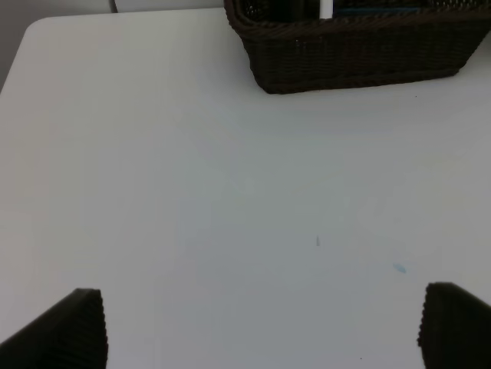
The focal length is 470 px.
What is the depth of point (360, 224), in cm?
42.8
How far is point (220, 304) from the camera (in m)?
0.390
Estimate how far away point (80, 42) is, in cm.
59.0
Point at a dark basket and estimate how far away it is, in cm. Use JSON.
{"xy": [353, 61], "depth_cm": 48.9}
